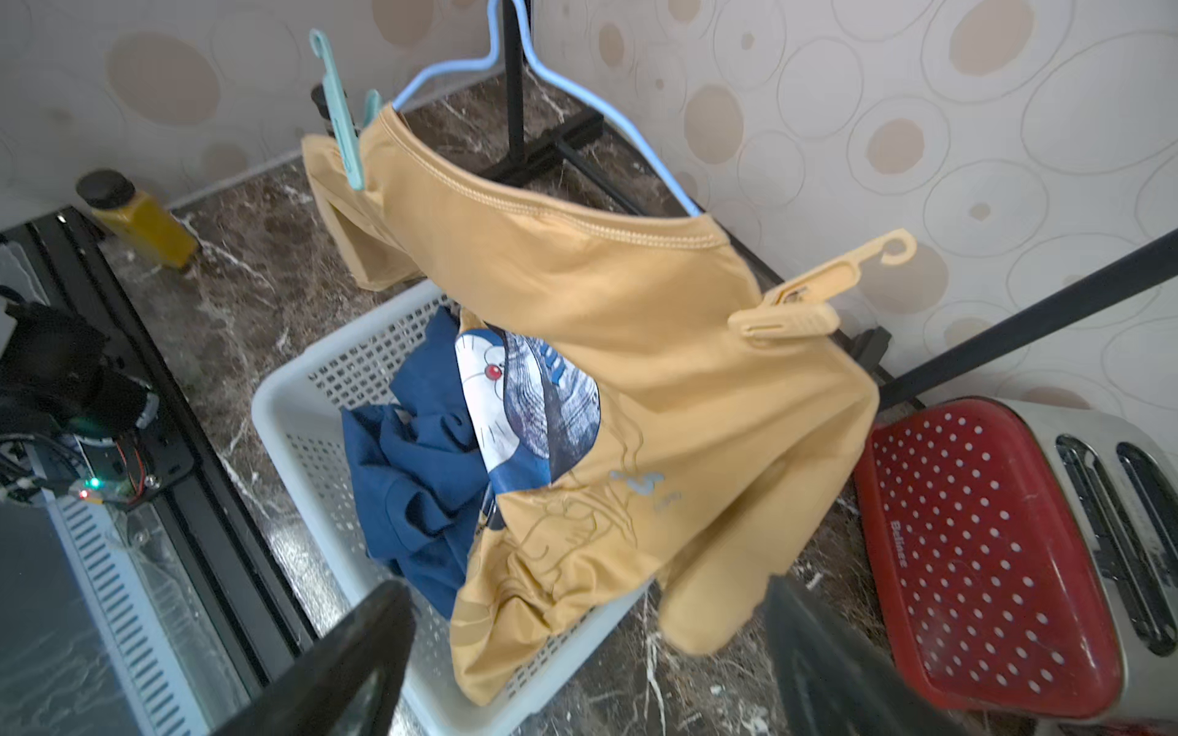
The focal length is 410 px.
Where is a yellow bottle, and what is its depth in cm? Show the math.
Location: (129, 210)
Opposite edges: (120, 237), (151, 196)
Span in the image = sqrt((151 - 120)^2 + (237 - 196)^2) = 51 px
Physical span: about 5.8 cm
Distance = focal length * physical span / span in the image = 410 * 5.8 / 51 = 46.6 cm
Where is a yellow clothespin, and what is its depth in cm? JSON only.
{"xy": [779, 325], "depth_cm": 18.3}
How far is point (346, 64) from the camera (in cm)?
64.7
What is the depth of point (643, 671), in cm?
41.3
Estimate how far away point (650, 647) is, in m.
0.422
